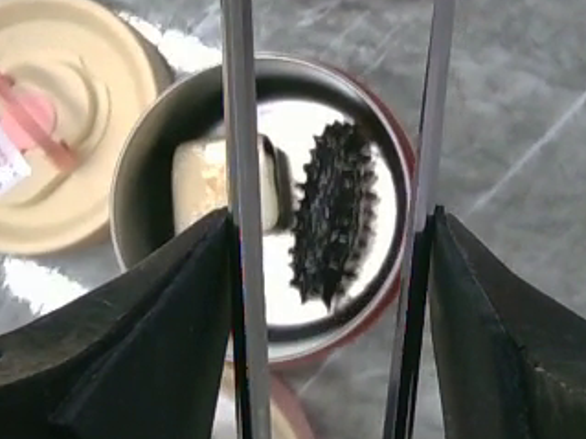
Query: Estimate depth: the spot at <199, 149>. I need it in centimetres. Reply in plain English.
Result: The estimated depth of the spot at <199, 149> from the camera is 29.2 centimeters.
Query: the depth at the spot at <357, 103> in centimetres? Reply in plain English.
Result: The spot at <357, 103> lies at roughly 27.9 centimeters from the camera.
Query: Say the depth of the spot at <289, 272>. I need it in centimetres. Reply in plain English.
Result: The spot at <289, 272> appears at a camera distance of 30.0 centimeters.
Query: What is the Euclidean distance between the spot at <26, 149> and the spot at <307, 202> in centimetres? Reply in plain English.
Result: Measured point to point, the spot at <26, 149> and the spot at <307, 202> are 12.3 centimeters apart.
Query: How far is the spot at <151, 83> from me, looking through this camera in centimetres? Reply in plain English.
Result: The photo places the spot at <151, 83> at a depth of 30.7 centimeters.
